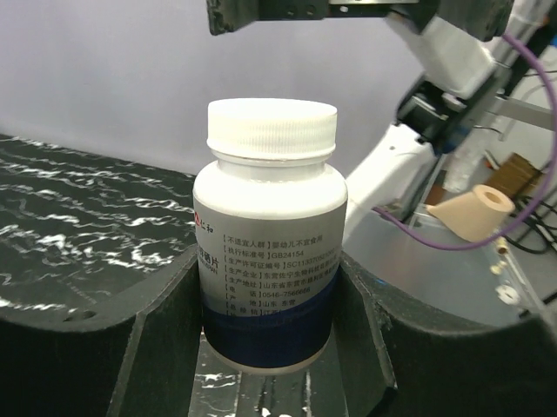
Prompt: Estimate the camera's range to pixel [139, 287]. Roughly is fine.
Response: 4 in

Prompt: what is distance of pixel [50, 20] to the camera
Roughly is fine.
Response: 25 in

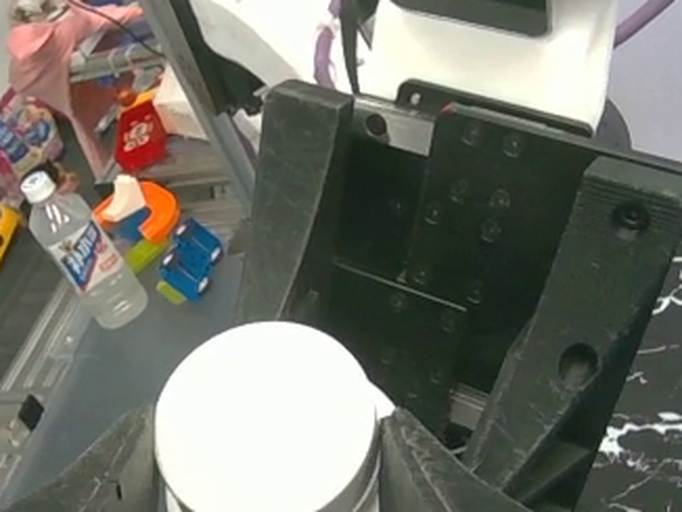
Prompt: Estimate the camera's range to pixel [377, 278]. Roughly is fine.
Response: 9 in

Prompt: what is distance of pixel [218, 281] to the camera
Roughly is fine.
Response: 37 in

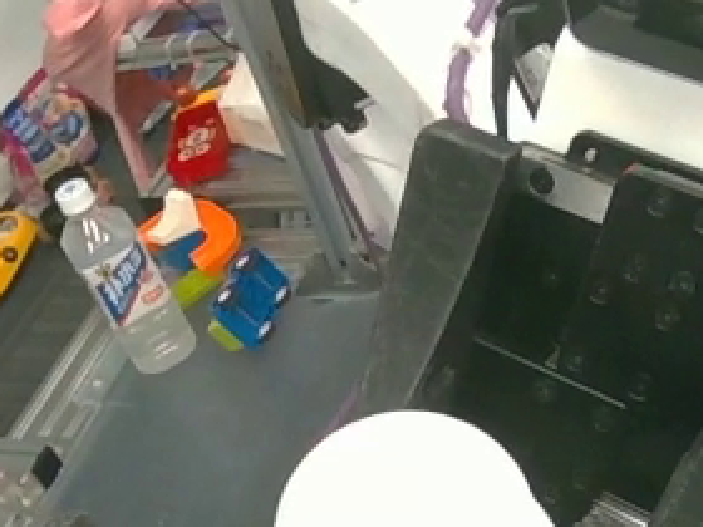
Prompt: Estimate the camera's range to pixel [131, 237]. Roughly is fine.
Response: 35 in

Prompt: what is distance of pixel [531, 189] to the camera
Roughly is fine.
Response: 9 in

